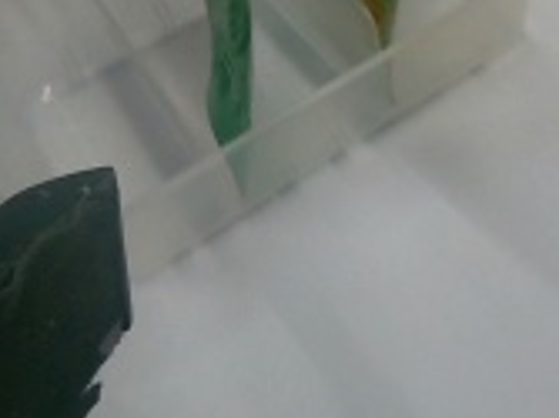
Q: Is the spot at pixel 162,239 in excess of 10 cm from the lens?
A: Yes.
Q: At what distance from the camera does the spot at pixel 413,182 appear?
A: 28.9 cm.
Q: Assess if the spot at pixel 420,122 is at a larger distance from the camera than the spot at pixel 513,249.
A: Yes.
